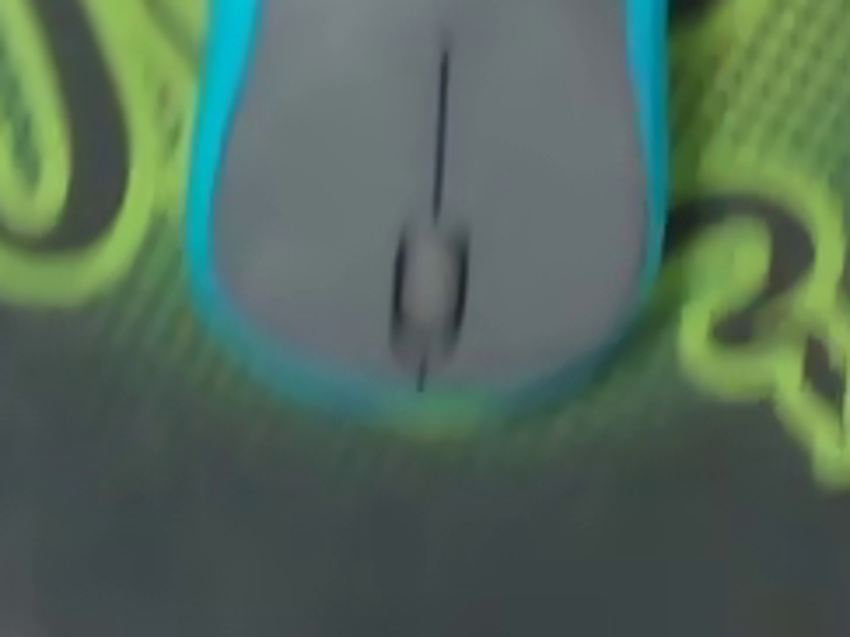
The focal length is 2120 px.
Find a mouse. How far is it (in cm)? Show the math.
Location: (428, 120)
Endpoints: (209, 13), (667, 24)
Size in the image = √((667 − 209)² + (24 − 13)²) = 458 px
Actual size ≈ 5.4 cm
Depth = focal length × actual size ÷ size in the image = 2120 × 5.4 ÷ 458 = 25.0 cm
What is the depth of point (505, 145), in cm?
24.7
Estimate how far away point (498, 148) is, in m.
0.25
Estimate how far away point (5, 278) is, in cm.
28.3
